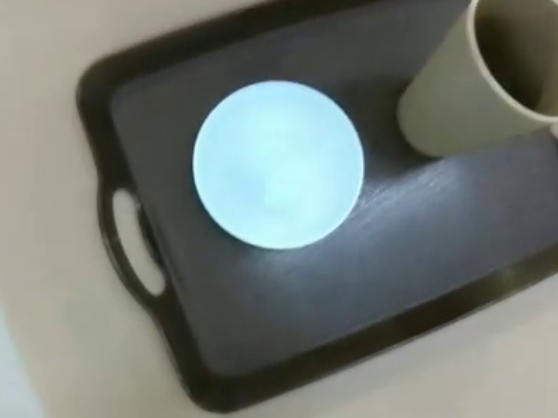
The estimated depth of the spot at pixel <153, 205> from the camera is 37.2 centimeters.
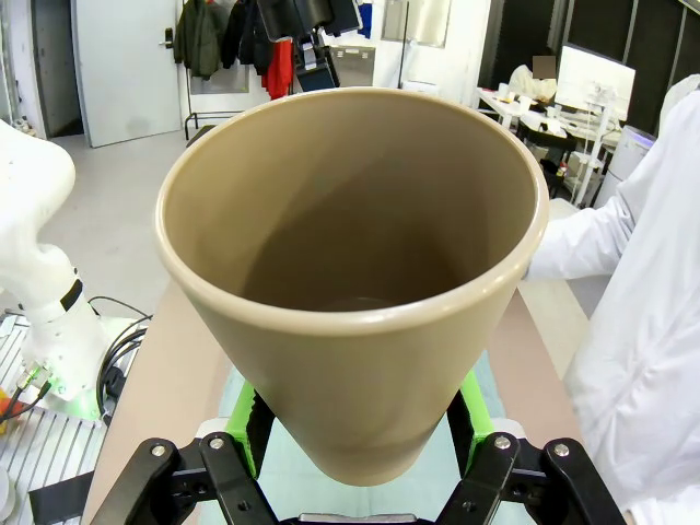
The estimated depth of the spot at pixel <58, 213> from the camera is 233.7 centimeters.
